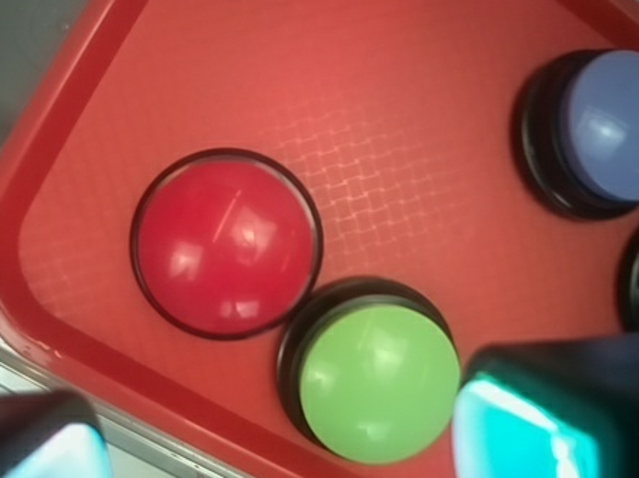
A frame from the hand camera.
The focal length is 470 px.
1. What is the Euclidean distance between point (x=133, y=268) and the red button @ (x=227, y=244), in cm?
The distance is about 4.6 cm.
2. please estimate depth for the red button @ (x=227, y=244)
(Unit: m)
0.185 m.
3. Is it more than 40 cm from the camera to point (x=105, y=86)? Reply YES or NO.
NO
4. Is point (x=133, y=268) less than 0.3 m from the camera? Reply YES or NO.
YES
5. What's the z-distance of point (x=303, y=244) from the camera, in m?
Roughly 0.194 m.
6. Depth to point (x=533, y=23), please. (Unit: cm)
Somewhere near 24.2 cm.
